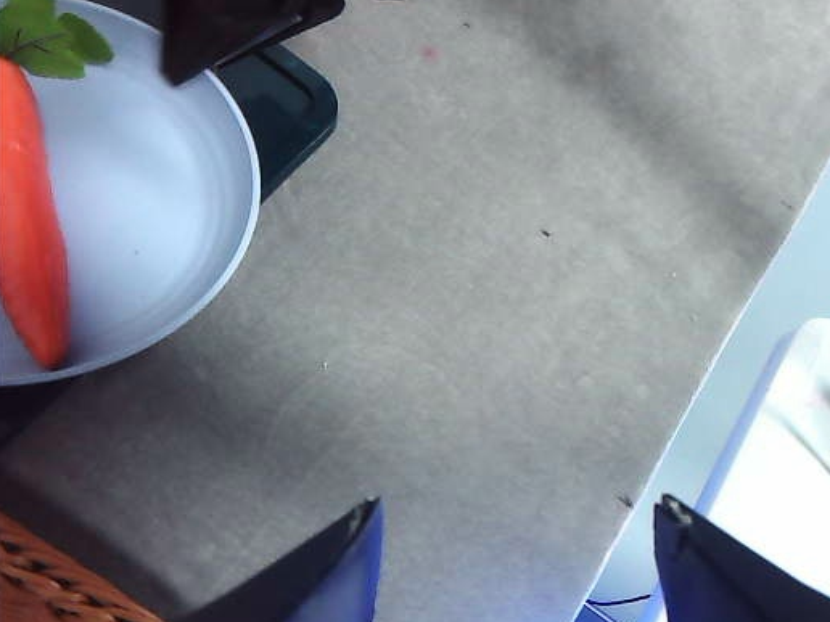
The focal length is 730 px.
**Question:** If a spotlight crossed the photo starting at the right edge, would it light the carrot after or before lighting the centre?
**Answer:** after

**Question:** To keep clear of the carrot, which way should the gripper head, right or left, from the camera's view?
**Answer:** right

